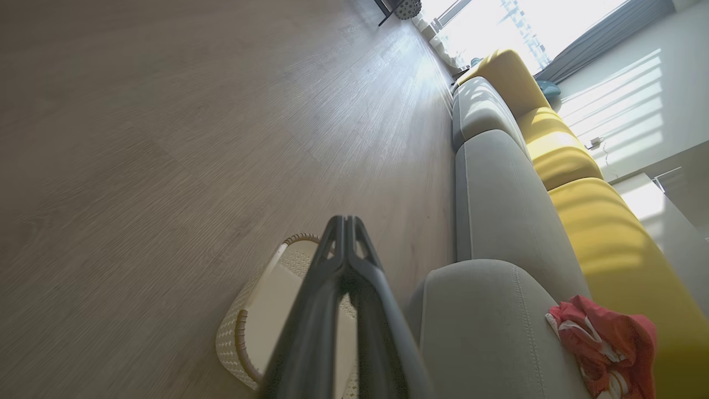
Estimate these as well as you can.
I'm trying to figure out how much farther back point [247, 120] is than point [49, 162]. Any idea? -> 0.318 meters
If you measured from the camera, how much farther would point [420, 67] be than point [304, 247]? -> 1.950 meters
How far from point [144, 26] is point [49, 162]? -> 0.416 meters
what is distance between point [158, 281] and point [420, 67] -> 2.553 meters
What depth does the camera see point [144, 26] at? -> 0.617 meters
